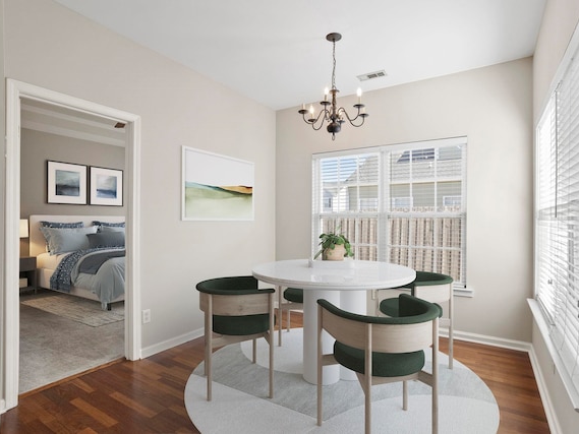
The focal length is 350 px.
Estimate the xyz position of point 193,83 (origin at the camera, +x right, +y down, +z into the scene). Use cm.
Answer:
(-97, -135, 357)

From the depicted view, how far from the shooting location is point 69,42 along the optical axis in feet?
8.43

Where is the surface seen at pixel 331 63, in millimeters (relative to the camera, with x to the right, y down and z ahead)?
(404, -1482, 3364)

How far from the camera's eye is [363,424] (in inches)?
80.0

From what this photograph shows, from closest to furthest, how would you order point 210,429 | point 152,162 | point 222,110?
point 210,429 → point 152,162 → point 222,110

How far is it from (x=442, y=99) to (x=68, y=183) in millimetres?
5956

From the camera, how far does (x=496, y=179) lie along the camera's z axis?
3.32 m

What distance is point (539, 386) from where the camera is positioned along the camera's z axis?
2452 millimetres

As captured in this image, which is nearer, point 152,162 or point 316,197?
point 152,162

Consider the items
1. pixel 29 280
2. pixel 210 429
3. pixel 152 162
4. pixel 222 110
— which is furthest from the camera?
pixel 29 280

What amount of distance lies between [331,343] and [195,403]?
1013mm

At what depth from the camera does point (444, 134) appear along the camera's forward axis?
11.8 ft

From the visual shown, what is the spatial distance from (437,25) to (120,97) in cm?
260

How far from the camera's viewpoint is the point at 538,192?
9.56 ft

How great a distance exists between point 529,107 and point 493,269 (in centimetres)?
154

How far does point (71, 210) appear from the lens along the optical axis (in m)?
6.19

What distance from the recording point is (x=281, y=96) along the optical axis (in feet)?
14.0

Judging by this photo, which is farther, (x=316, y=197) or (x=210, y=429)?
(x=316, y=197)

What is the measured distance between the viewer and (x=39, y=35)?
239cm

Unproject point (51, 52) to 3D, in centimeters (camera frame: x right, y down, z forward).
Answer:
(-166, -115, 246)

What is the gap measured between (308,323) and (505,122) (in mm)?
2624

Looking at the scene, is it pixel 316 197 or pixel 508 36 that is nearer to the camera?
pixel 508 36

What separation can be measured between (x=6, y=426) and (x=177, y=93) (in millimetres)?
2817
